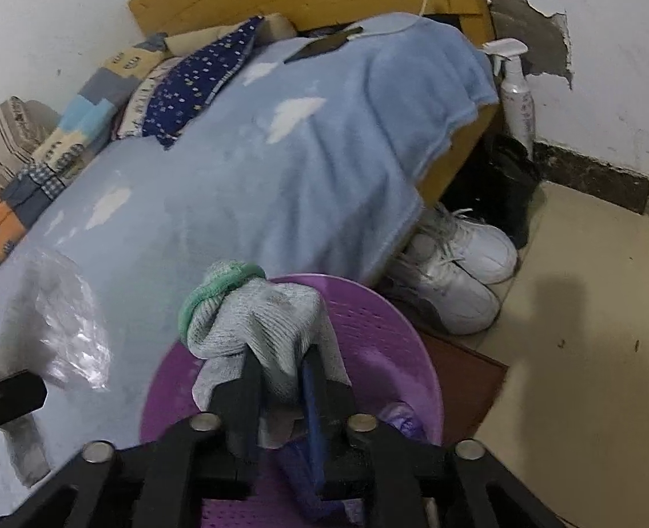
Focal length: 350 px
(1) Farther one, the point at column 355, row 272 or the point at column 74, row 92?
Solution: point at column 74, row 92
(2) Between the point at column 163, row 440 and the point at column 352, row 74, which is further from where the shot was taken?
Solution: point at column 352, row 74
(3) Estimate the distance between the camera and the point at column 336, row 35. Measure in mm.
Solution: 491
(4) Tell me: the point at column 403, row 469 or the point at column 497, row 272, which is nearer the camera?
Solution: point at column 403, row 469
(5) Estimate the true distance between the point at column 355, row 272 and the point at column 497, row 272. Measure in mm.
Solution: 309
